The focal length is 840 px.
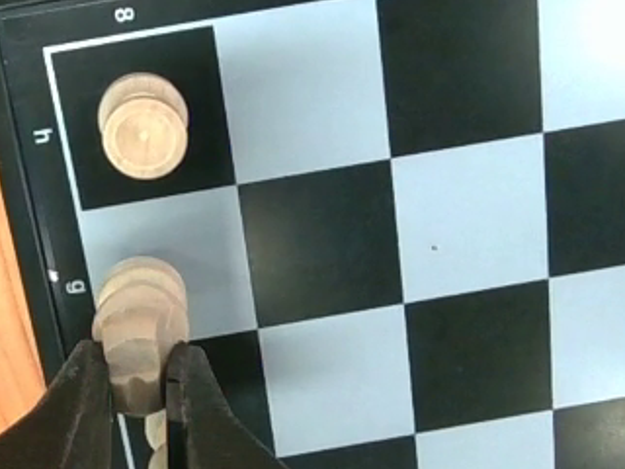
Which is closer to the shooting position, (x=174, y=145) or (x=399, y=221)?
(x=174, y=145)

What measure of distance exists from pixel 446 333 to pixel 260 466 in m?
0.10

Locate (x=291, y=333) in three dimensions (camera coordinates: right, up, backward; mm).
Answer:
(-5, -21, -180)

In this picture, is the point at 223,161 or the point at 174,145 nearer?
the point at 174,145

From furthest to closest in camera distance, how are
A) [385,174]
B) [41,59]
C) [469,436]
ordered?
[469,436] → [385,174] → [41,59]

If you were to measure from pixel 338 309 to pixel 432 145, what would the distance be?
39 mm

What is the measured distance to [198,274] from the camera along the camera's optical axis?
0.17 m

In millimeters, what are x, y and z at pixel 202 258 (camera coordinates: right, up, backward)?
(-23, -5, -172)

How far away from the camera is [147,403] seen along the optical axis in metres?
0.14

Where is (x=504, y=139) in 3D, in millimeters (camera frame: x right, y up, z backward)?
(38, 19, -178)

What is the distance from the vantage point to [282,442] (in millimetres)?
187

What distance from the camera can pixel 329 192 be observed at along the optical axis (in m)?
0.17

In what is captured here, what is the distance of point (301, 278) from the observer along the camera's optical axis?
0.18 m

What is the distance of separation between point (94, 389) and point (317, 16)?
0.09 meters

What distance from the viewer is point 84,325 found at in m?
0.17

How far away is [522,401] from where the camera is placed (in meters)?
0.20

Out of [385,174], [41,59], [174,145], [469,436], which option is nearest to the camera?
[174,145]

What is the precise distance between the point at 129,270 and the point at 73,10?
51mm

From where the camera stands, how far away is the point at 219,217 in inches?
6.70

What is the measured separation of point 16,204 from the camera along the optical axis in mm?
161

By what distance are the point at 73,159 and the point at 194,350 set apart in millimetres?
50

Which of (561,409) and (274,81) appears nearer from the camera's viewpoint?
(274,81)

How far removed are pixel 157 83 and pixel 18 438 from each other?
8.0 centimetres
